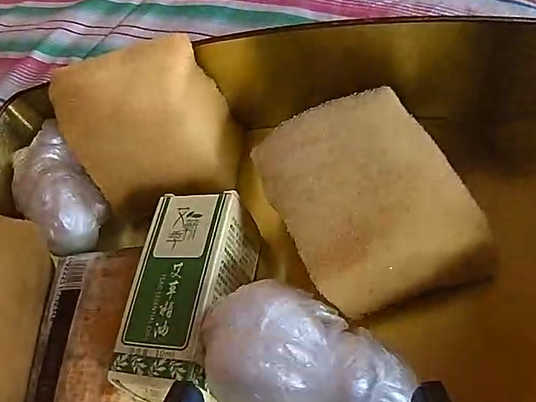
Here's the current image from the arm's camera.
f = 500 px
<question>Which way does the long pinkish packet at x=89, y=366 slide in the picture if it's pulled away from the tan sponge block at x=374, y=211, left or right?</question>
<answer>left</answer>
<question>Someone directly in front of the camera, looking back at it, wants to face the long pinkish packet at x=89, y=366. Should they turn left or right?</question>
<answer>right</answer>
